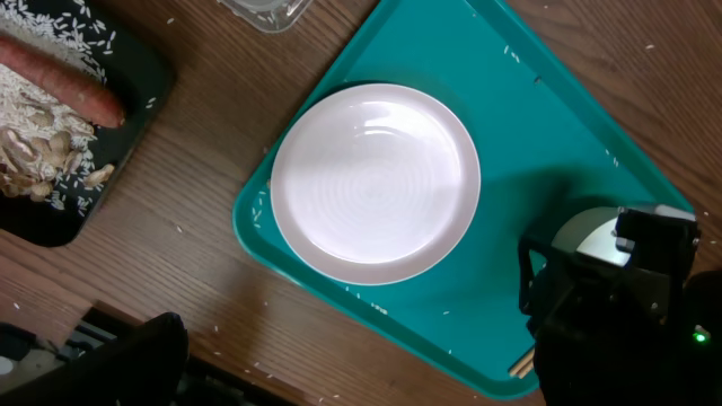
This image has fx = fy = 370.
The side of the image the carrot must move toward to reach the white dish at pixel (377,174) is the right.
To place the black tray at pixel (139,73) at the white dish at pixel (377,174), the robot would have to move it horizontally to the right in the image.
Sliding the white dish at pixel (377,174) over to the black tray at pixel (139,73) would move it in the image in this vertical direction: up.
In this shot, the vertical image direction of the carrot with respect to the white dish at pixel (377,174) is up.
